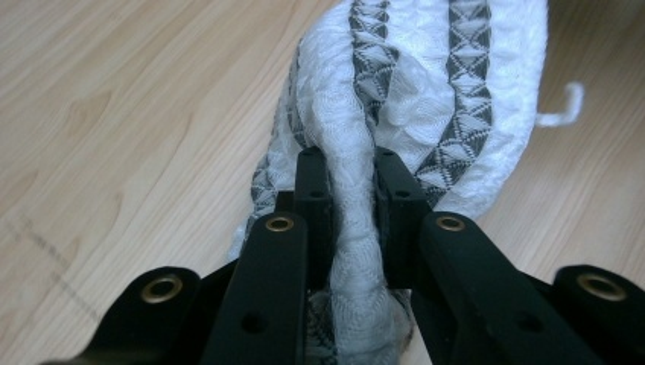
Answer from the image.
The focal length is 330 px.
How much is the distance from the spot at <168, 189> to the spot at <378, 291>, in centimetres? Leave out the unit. 15.4
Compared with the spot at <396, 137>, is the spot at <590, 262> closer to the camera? No
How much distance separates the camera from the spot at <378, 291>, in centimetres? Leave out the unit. 8.3
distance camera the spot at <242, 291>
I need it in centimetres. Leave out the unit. 5.7
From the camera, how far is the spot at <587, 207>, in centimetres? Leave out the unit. 17.1
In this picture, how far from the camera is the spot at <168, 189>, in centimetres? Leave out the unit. 19.3
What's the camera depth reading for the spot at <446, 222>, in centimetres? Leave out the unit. 7.8
